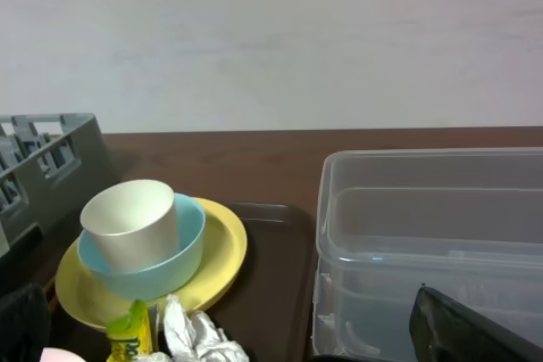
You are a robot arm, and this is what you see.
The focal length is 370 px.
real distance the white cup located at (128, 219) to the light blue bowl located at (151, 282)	5.8 cm
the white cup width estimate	7.1 cm
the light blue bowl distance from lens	30.4 cm
